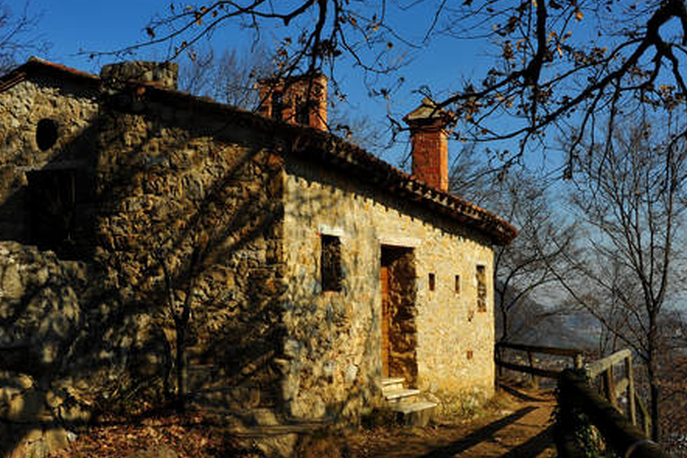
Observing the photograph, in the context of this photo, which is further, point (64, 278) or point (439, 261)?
point (439, 261)

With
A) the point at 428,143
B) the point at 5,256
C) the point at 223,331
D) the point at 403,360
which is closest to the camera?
the point at 5,256

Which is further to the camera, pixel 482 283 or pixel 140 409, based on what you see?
pixel 482 283

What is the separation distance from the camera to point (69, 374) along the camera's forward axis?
6.73 metres

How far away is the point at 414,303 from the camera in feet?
33.6

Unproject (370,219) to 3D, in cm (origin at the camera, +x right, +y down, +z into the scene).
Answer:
(44, -15, 931)

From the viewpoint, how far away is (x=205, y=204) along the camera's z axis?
7.83m

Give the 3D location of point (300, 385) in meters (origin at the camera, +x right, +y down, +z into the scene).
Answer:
(-0.53, 1.99, 7.51)

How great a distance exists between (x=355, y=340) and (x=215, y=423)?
238cm

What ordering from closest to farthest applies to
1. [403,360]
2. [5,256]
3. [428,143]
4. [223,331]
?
[5,256]
[223,331]
[403,360]
[428,143]

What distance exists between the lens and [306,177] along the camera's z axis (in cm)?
792

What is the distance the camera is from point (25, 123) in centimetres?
932

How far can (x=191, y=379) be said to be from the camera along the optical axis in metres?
7.55

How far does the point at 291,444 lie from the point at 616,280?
17.0m

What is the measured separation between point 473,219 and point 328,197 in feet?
16.4

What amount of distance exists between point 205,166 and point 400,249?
3.95 meters

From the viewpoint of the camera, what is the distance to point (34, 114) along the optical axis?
365 inches

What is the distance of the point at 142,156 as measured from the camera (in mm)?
8223

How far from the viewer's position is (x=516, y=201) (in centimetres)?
2222

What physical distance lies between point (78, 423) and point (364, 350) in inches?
156

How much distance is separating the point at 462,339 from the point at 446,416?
1920 mm

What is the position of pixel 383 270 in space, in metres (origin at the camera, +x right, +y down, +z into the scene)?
(0.71, 0.74, 10.43)

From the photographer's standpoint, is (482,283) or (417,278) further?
(482,283)
